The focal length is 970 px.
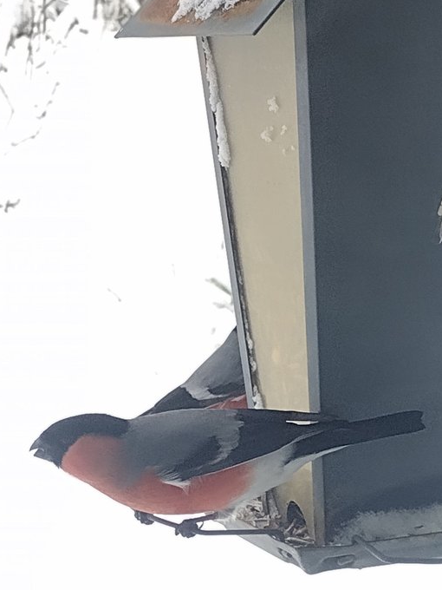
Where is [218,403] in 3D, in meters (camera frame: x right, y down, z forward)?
(0.00, 0.12, 1.06)

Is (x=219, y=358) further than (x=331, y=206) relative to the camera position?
Yes

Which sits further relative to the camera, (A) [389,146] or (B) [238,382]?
(B) [238,382]

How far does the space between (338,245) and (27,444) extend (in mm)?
943

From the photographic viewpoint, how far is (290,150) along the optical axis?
821 millimetres

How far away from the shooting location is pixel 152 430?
908 millimetres

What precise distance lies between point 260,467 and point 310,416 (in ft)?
0.20

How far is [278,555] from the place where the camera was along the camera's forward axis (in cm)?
88

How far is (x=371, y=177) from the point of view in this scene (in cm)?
82

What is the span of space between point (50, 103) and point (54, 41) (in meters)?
0.14

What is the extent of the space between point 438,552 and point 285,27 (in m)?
0.48

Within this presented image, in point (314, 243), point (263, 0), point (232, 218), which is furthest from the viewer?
point (232, 218)

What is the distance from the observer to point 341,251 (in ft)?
2.73

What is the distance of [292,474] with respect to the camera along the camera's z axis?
33.8 inches

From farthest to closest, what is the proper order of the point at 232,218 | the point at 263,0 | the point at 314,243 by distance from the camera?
the point at 232,218
the point at 314,243
the point at 263,0

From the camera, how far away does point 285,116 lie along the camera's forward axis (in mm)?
818

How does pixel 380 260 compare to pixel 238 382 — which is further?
pixel 238 382

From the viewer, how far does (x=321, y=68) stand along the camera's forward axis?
2.53 ft

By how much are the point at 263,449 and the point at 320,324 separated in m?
0.12

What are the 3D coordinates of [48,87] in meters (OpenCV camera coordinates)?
(-0.38, -0.45, 2.13)

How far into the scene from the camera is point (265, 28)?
0.83m

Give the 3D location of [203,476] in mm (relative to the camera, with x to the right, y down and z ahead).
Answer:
(-15, 157, 850)

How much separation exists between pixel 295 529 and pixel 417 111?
414mm
